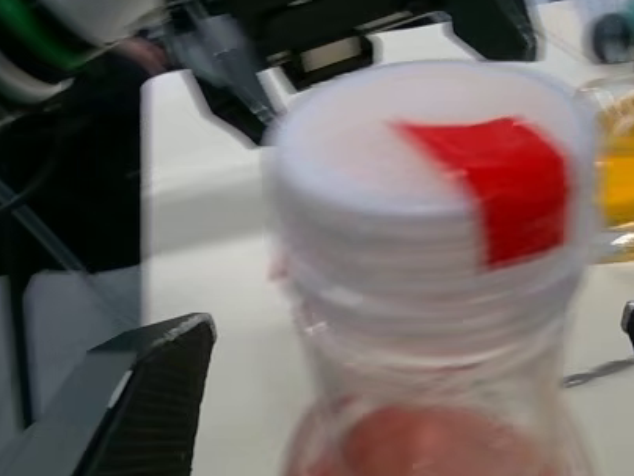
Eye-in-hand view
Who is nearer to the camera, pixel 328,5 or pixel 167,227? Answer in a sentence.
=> It's pixel 328,5.
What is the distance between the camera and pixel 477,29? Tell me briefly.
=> Looks like 204 mm.
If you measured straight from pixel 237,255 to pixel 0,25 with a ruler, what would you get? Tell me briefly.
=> 166 mm
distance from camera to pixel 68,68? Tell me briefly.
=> Approximately 315 mm.
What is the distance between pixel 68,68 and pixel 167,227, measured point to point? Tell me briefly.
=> About 126 mm.
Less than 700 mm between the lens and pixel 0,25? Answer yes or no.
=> yes
